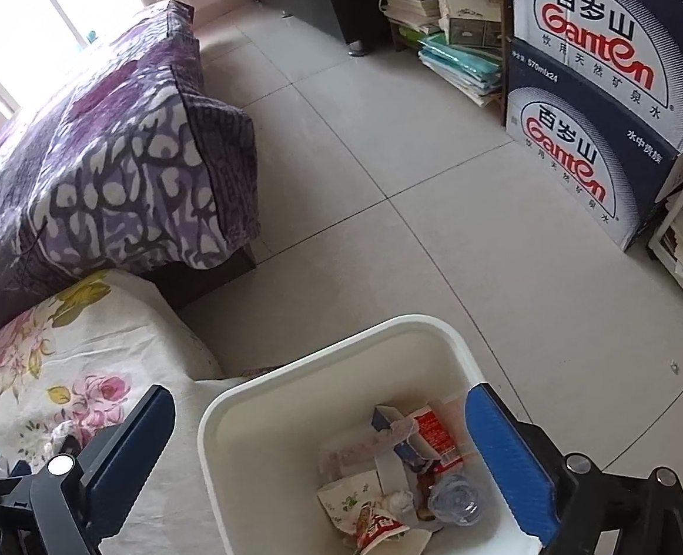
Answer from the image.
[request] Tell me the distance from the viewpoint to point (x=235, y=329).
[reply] 24 inches
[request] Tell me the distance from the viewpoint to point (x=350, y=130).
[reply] 32 inches
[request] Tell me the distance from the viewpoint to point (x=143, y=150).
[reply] 15 inches
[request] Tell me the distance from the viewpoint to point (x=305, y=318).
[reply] 23 inches
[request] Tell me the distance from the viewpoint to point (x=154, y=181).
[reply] 15 inches
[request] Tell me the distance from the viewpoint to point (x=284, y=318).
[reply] 24 inches
